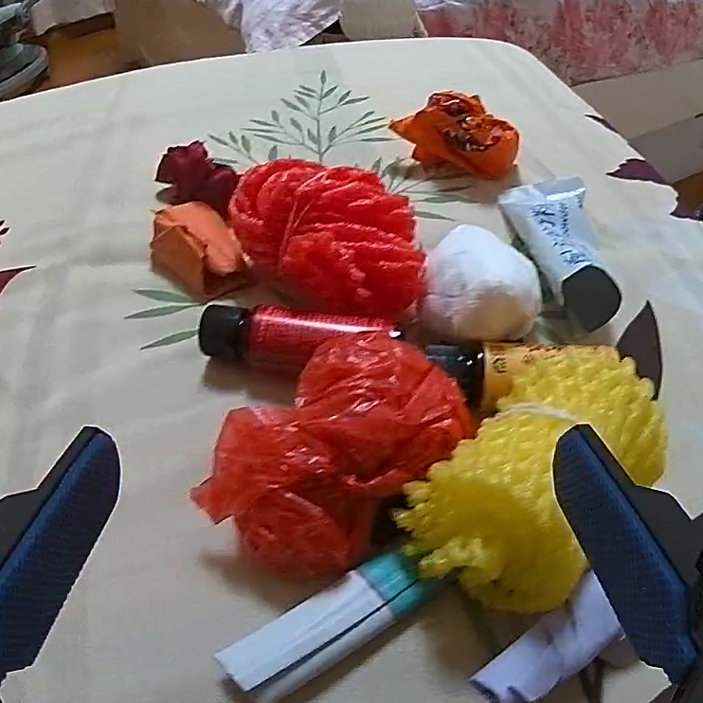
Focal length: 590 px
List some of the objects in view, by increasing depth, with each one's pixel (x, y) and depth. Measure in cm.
1. yellow foam net: [488, 513], 12.3 cm
2. red plastic bag: [303, 487], 14.2 cm
3. white crumpled ball: [478, 287], 18.4 cm
4. red bottle: [276, 337], 19.2 cm
5. red plastic bag: [336, 237], 20.6 cm
6. crumpled orange wrapper: [191, 243], 23.1 cm
7. white squeeze tube: [548, 216], 23.8 cm
8. crumpled orange wrapper: [453, 128], 28.1 cm

